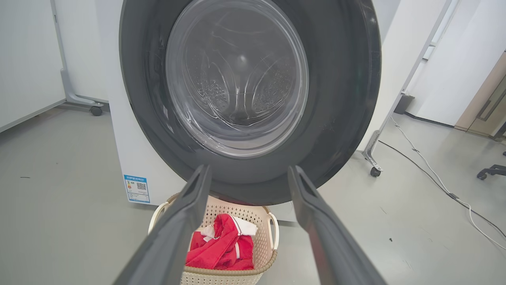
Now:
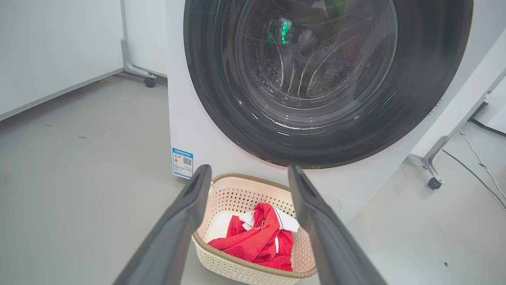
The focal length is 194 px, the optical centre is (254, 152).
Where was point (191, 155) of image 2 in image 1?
[144, 179]
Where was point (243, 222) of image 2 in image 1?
[205, 236]
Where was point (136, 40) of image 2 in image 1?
[78, 70]
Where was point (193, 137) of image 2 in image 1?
[145, 162]
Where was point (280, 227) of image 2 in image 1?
[239, 233]
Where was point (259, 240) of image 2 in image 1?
[218, 249]
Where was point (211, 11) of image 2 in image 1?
[144, 47]
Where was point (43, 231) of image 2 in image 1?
out of view
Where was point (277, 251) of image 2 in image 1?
[238, 256]
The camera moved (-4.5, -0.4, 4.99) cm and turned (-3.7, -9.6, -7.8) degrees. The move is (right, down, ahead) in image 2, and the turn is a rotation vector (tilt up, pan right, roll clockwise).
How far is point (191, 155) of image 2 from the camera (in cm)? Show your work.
Same point in image 1: (144, 179)
Lens distortion: small
With the camera's turn undone = (144, 179) rotated by (3.7, 9.6, 7.8) degrees = (182, 153)
Shift in x = 182 - 191 = -9 px, too small to triangulate
Depth by eye ~ 55.5 cm
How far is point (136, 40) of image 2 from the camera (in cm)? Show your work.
Same point in image 1: (78, 70)
Lens distortion: too large to triangulate
Depth by eye ~ 99.2 cm
